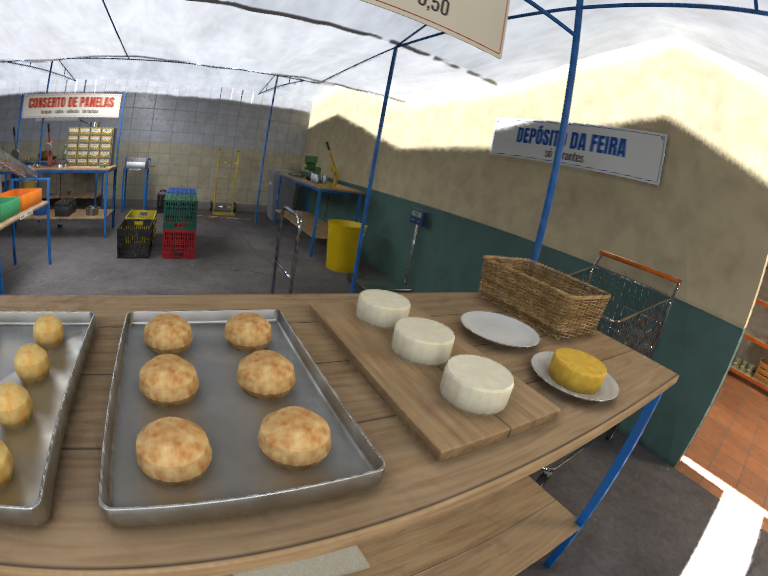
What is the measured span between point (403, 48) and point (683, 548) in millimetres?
3375

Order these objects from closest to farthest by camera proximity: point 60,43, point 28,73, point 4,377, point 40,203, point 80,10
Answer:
1. point 4,377
2. point 80,10
3. point 60,43
4. point 40,203
5. point 28,73

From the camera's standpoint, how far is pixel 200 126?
6002 mm

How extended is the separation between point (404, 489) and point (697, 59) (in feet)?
8.563

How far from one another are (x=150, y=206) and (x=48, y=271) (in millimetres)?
3864

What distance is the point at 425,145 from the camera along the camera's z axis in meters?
3.795

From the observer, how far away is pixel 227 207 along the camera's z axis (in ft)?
22.290

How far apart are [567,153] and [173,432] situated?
2732 millimetres

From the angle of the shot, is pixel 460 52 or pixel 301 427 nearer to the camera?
pixel 301 427

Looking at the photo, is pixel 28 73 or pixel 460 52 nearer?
pixel 460 52

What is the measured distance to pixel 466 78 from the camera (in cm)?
279.2

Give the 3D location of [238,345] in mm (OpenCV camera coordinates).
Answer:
(-237, 94, 594)

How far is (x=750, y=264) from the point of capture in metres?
1.347

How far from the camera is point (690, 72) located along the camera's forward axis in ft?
4.920

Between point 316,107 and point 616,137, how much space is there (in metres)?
5.918

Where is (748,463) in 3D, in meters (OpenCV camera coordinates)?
(2.542, 1.224, 1.622)

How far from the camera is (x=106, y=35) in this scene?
6.395 ft

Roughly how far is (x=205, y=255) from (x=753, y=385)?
21.453 ft

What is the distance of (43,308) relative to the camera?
1.827 feet

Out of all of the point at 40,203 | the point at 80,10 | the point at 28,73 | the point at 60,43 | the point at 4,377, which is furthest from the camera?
the point at 28,73

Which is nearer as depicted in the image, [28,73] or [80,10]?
[80,10]

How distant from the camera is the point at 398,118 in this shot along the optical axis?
423.0 cm

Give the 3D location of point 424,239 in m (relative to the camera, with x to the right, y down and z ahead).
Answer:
(0.406, -0.486, 3.827)
